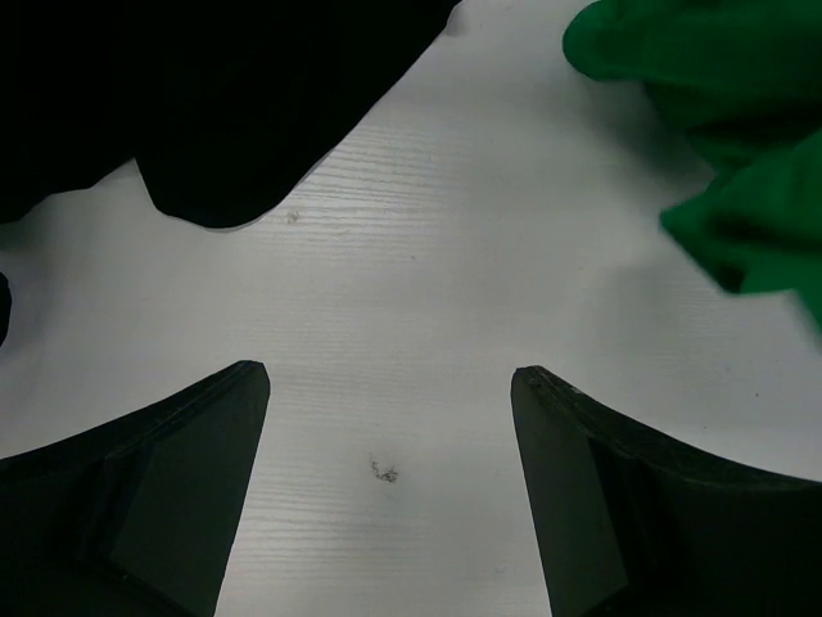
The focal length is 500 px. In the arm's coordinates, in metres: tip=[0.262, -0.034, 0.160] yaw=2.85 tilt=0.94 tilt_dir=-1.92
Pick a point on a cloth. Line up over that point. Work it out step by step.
Cloth: at (728, 71)
Spot straight below the gripper: (377, 359)
Error right in the picture ~ 0.147 m
Error up in the picture ~ 0.126 m
Picture right, in the arm's axes = (cos(yaw), sin(yaw)) = (cos(2.85), sin(2.85)) = (-0.958, 0.287)
Picture up, in the arm's axes = (-sin(yaw), cos(yaw)) = (-0.287, -0.958)
Move = error right * picture right + error up * picture up = 0.147 * (-0.958, 0.287) + 0.126 * (-0.287, -0.958) = (-0.177, -0.079) m
Goal = tip + move = (0.262, -0.034) + (-0.177, -0.079) = (0.085, -0.113) m
Distance to move = sqrt((-0.177)**2 + (-0.079)**2) = 0.194 m
Lined up already (within 0.02 m)? 0.194 >= 0.02, so no
